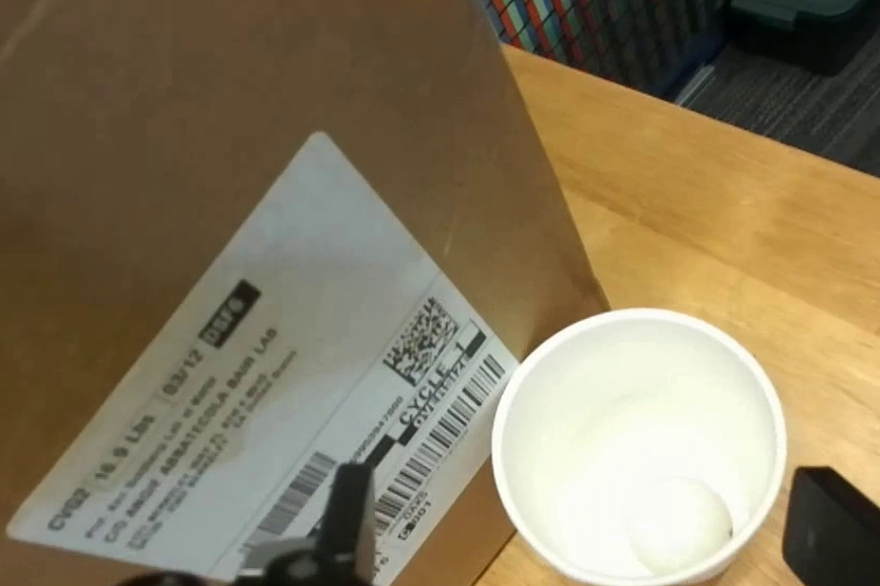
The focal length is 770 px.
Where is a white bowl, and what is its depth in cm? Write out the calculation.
Pixel: (681, 526)
Edges: (492, 448), (786, 448)
Size in the image = 786 - 492 = 294 px
True size ~ 8.7 cm
Depth = focal length * true size / size in the image = 770 * 8.7 / 294 = 22.8 cm
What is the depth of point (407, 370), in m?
0.217
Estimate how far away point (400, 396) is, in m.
0.220
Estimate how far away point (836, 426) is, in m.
0.315
